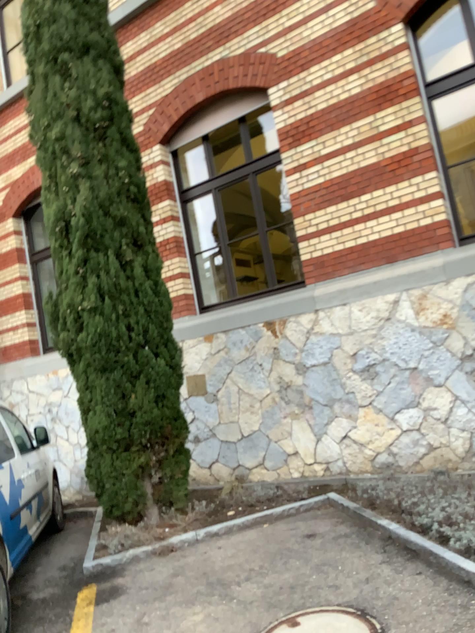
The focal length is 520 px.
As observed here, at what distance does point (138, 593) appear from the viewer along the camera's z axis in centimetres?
380

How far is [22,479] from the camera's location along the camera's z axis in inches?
181

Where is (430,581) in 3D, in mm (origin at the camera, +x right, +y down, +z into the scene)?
(1138, 1593, 3049)

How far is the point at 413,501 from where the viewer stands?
12.3 feet

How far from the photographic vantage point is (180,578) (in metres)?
3.89

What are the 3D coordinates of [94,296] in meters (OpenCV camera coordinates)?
(-1.36, -0.12, 4.98)

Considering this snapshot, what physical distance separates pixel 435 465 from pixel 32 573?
3.57m

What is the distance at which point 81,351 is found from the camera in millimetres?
4941

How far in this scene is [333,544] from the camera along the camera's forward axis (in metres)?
3.94

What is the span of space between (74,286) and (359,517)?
3.30m

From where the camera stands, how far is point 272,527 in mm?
4637

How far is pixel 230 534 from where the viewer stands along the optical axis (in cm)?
465

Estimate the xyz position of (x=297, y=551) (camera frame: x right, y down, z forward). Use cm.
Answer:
(46, 184, 396)

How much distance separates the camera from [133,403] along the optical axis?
4.91 metres
